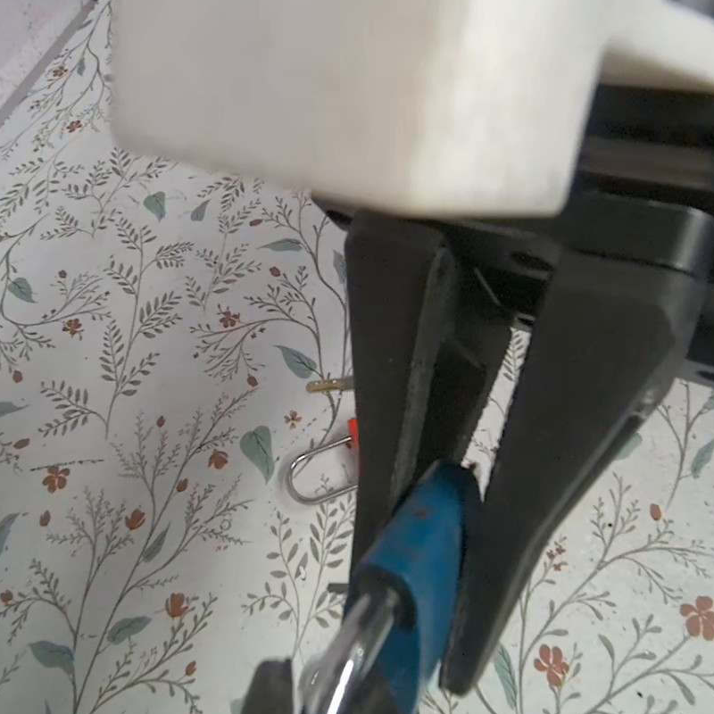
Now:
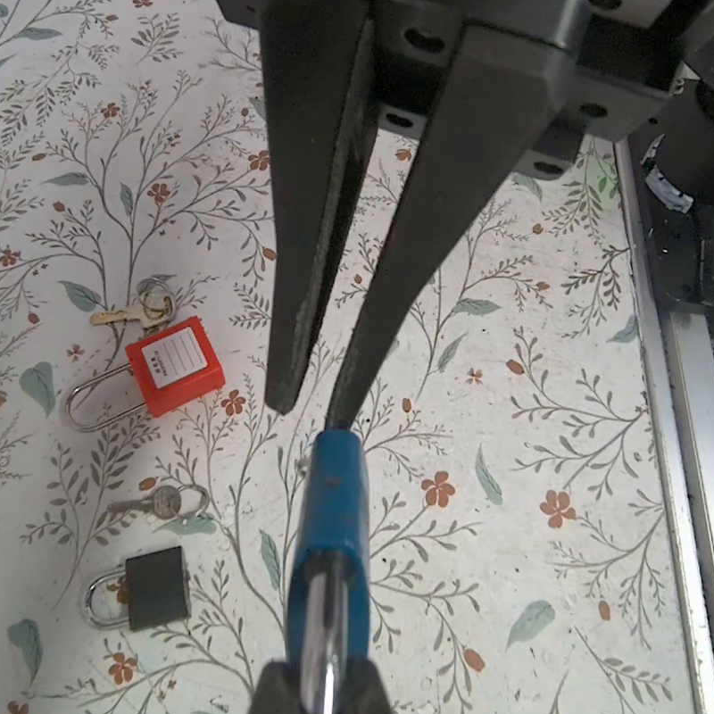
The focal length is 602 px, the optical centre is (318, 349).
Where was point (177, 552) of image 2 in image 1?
hidden
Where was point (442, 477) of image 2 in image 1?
[705, 603]
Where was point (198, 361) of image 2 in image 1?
hidden
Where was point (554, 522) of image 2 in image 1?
out of view
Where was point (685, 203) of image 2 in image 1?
out of view
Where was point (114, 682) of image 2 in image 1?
out of view
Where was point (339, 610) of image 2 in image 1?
on the gripper
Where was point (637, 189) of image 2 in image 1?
out of view
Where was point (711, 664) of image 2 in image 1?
out of view
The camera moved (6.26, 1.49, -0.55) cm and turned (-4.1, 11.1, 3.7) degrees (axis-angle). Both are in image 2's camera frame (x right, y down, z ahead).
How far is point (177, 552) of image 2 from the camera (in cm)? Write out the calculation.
Match in image 1: hidden, so can't triangulate
Depth by eye ~ 29.8 cm
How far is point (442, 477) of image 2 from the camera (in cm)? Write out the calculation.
Match in image 1: (705, 603)
Lens distortion: small, but non-square pixels can throw off triangulation
Depth by eye ~ 32.7 cm
